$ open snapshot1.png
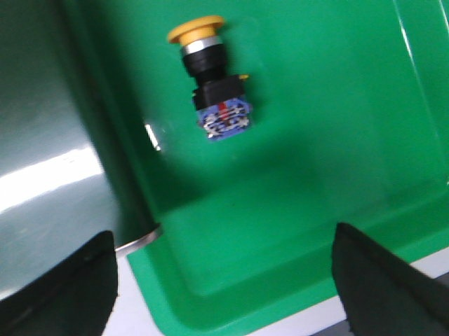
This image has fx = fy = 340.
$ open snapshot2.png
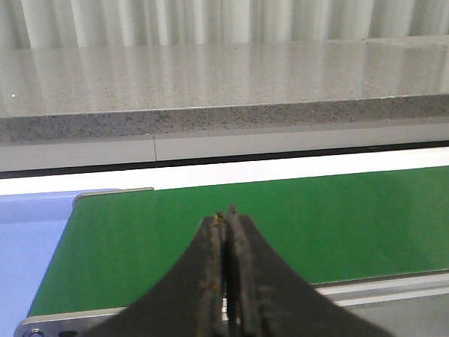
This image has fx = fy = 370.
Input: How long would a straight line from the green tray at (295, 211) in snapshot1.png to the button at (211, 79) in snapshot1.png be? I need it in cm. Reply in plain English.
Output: ~11.7 cm
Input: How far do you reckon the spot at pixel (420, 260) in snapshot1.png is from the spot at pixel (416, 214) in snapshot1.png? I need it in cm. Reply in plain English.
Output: ~4.1 cm
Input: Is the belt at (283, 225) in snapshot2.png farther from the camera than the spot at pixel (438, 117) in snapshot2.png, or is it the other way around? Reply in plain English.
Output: the spot at pixel (438, 117) in snapshot2.png
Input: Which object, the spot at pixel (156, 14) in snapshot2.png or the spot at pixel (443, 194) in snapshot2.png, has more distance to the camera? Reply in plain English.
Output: The spot at pixel (156, 14) in snapshot2.png is further away.
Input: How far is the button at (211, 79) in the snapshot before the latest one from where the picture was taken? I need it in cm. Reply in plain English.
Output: I'd estimate 22.5 cm.
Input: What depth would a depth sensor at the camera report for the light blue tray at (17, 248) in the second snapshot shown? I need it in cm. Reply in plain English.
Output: About 39.8 cm.
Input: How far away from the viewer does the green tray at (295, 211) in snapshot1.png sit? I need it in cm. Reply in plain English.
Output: About 26.4 cm from the camera.
